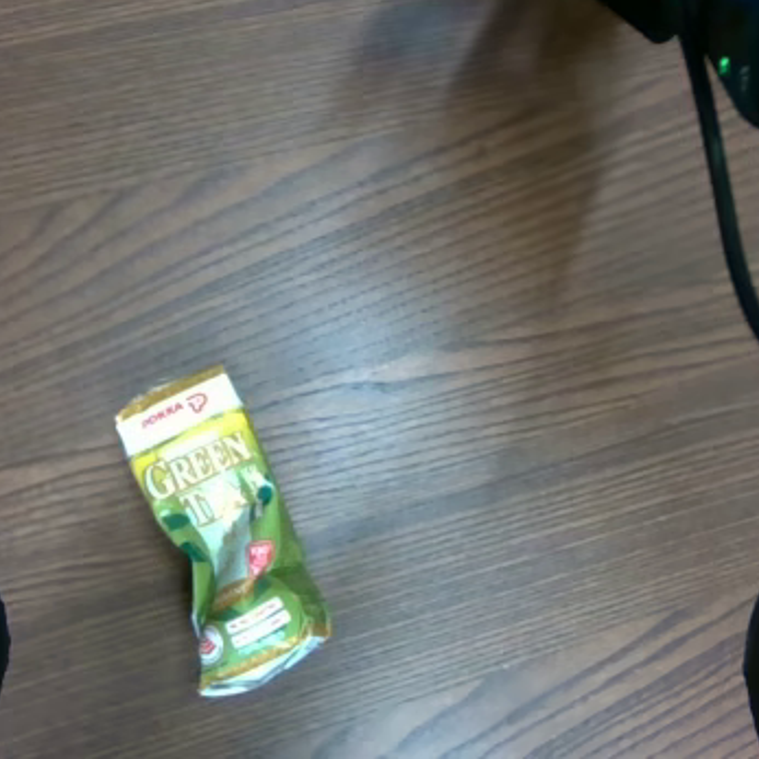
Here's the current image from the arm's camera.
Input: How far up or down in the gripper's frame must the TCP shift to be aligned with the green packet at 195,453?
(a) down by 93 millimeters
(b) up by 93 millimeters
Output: (a) down by 93 millimeters
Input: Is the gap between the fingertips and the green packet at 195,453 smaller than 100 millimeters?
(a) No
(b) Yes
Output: (a) No
